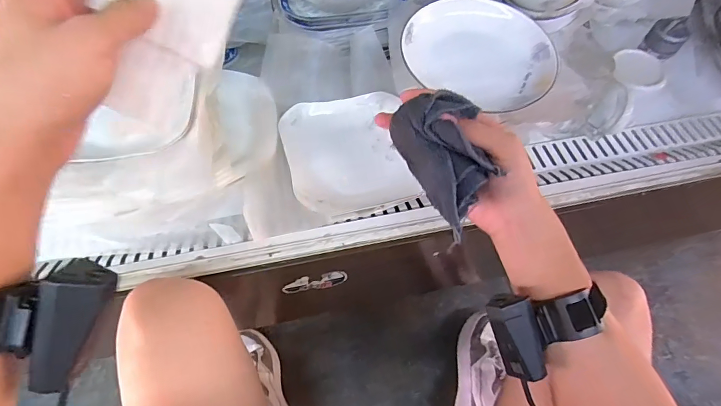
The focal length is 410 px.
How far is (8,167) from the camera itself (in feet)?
0.65

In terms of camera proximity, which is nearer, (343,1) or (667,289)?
(343,1)

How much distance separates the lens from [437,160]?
0.32 meters

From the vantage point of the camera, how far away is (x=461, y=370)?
2.680 ft

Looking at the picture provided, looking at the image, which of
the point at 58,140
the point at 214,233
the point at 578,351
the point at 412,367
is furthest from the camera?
the point at 412,367

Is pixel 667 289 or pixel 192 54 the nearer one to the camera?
pixel 192 54

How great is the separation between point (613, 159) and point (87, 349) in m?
0.63

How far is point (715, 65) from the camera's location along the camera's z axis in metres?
0.65

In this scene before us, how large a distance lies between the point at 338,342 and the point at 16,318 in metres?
0.77

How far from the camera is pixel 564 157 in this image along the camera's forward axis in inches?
22.68

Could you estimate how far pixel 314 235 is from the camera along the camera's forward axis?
1.613 ft

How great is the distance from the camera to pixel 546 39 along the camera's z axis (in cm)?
52.2

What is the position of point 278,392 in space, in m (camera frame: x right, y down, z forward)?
(-0.159, 0.368, 0.793)

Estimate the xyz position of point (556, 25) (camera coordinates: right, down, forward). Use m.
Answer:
(0.284, -0.257, 0.583)

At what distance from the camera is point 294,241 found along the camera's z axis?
48.9cm

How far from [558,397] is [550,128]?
0.38 meters

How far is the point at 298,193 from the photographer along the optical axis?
0.49 meters

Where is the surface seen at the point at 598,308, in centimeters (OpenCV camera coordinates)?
(20.0, 8.9, 34.0)

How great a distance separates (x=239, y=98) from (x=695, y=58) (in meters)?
0.75

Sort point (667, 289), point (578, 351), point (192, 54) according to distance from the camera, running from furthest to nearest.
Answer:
point (667, 289)
point (578, 351)
point (192, 54)

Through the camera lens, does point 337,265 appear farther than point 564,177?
Yes

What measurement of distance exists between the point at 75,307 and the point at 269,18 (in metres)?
0.47

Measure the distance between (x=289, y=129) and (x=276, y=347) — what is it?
1.819 feet
